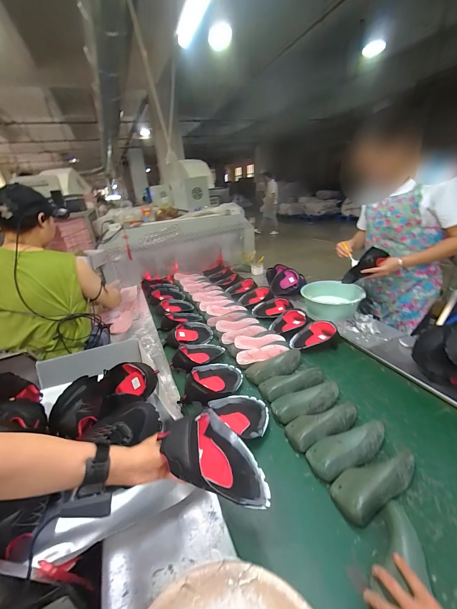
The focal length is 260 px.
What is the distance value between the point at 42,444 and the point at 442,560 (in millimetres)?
780

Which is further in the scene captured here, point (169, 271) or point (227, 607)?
point (169, 271)

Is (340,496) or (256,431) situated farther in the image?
(256,431)

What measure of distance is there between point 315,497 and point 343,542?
9.8cm

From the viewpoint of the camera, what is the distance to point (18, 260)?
0.925m

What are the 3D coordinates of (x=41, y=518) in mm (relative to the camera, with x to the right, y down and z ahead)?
(-394, 450, 517)

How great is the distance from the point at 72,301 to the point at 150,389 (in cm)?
49.1

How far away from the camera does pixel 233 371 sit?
103.9cm

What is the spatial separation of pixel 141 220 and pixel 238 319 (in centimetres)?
123.1

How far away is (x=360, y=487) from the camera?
0.608 meters

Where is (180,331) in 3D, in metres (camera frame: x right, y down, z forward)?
(-0.255, 0.146, 1.347)

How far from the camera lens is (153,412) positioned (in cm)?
74.4

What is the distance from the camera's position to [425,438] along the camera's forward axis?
0.759 m

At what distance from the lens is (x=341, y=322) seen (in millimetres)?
1338

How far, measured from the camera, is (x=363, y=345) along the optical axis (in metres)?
1.175

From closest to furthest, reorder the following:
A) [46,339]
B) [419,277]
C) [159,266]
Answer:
1. [46,339]
2. [419,277]
3. [159,266]

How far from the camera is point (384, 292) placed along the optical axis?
135.4 centimetres

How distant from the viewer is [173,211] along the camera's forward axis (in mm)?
2509

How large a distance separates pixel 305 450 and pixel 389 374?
1.698 ft

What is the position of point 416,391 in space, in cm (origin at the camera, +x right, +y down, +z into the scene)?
(66.4, 31.0, 92.2)

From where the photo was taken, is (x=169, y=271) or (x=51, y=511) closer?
(x=51, y=511)

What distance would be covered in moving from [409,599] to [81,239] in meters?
2.370

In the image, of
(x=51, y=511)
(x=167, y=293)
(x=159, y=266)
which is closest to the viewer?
(x=51, y=511)
